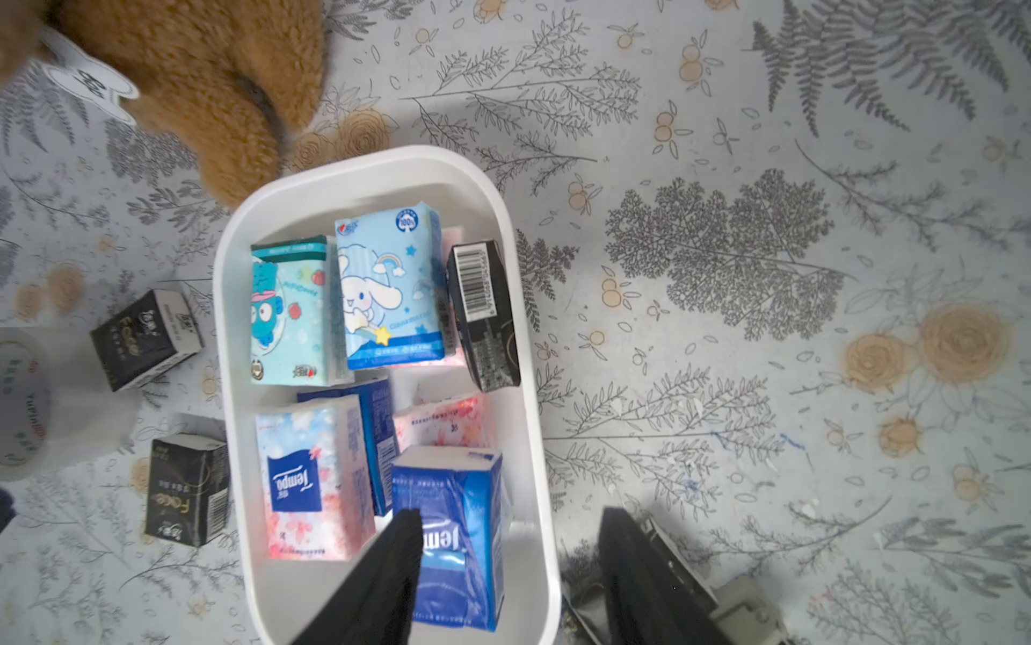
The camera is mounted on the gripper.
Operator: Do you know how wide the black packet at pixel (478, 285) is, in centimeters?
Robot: Something like 2.5 cm.
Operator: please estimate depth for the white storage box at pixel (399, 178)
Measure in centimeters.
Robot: Roughly 18.5 cm from the viewpoint.
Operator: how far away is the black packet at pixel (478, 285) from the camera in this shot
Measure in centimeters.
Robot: Its depth is about 16.1 cm.
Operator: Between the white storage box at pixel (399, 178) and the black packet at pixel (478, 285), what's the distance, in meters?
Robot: Best guess: 0.072 m.
